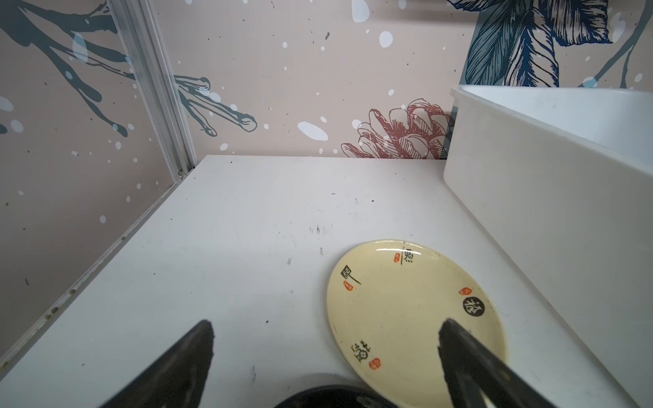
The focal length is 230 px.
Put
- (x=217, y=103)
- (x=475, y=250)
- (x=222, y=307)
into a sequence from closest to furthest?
(x=222, y=307)
(x=475, y=250)
(x=217, y=103)

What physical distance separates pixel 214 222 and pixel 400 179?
31.5 centimetres

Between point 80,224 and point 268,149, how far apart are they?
0.999 feet

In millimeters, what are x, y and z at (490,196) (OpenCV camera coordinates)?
(205, -3, 283)

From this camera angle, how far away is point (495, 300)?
23.2cm

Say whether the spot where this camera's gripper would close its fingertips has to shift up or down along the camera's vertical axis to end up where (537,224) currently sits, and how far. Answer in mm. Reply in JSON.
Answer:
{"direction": "up", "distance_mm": 28}

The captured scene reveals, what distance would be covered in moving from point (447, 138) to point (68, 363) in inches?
23.77

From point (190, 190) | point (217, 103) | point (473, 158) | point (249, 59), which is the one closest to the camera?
point (473, 158)

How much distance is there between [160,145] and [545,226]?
578 mm

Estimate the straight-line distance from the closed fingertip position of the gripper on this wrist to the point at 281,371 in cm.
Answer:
11.9

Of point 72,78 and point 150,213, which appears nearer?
point 72,78

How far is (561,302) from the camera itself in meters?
0.207

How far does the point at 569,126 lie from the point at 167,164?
73.4 cm

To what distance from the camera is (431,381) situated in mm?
173

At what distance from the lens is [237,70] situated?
0.415m

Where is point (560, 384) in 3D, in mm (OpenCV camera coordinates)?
(180, 132, 175)

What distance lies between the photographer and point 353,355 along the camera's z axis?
178mm

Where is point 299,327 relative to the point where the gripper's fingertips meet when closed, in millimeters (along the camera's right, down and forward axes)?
(-22, 57, 112)

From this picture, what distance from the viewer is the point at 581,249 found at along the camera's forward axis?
0.608 feet

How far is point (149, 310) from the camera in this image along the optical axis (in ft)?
0.704

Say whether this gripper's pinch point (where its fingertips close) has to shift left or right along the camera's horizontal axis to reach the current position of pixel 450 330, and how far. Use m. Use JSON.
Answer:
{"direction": "right", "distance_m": 0.048}

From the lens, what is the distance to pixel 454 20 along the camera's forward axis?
38.7 cm

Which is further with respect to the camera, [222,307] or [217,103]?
[217,103]

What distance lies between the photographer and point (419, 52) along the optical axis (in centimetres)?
41.0

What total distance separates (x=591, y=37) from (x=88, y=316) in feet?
2.633

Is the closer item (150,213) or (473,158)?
(473,158)

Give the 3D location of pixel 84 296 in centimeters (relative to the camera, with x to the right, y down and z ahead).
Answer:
(-23.5, 9.0, 22.4)
